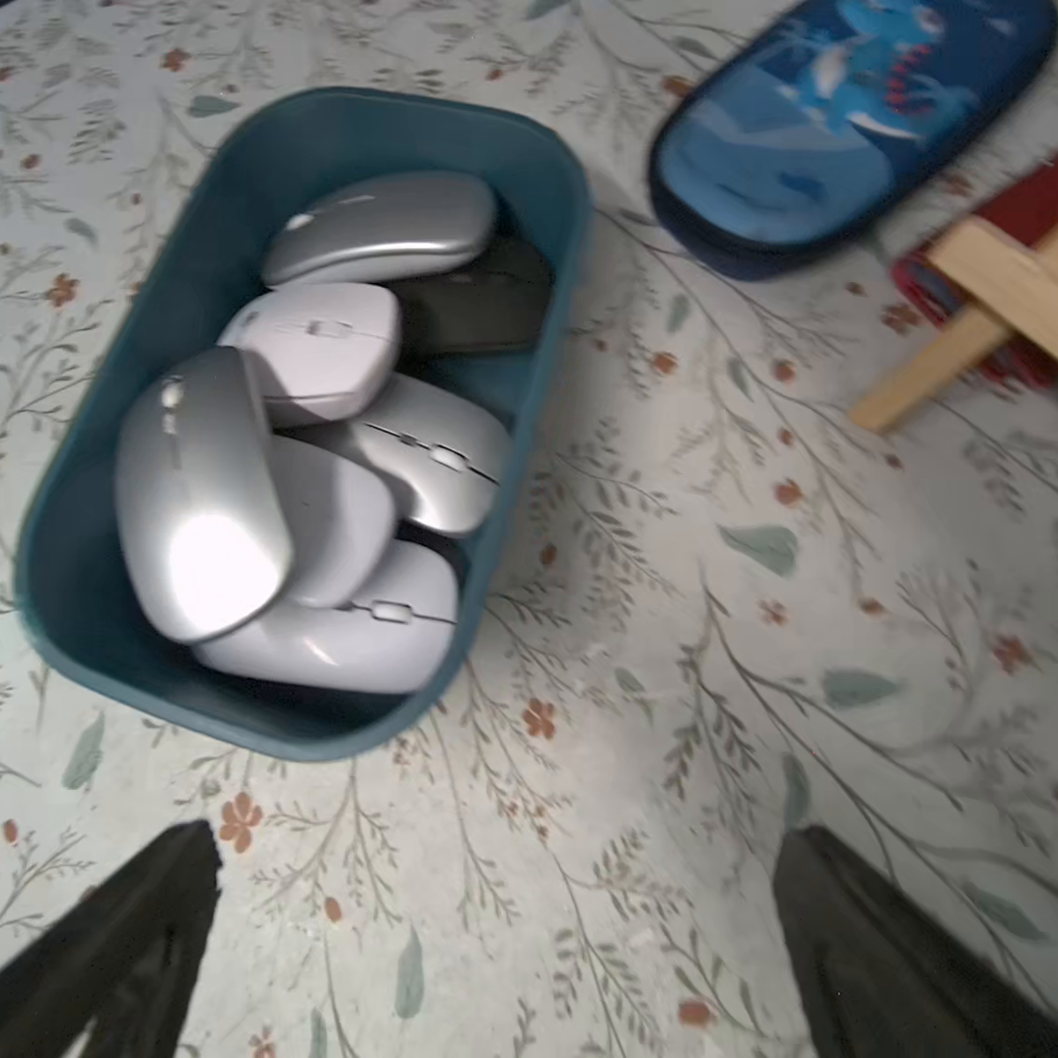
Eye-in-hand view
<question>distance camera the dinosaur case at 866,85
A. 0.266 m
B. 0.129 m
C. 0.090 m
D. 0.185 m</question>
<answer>A</answer>
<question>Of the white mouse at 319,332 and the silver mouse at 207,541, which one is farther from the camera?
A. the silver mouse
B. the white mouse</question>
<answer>B</answer>
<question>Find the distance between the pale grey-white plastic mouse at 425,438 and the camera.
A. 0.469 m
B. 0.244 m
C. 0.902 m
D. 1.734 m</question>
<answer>B</answer>
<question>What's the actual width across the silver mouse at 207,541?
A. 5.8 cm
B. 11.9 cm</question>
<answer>A</answer>
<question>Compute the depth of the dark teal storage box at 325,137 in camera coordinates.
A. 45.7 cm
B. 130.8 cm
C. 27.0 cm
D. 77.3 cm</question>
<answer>C</answer>
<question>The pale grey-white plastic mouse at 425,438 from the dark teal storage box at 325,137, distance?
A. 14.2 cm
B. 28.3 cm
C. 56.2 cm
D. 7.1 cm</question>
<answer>A</answer>
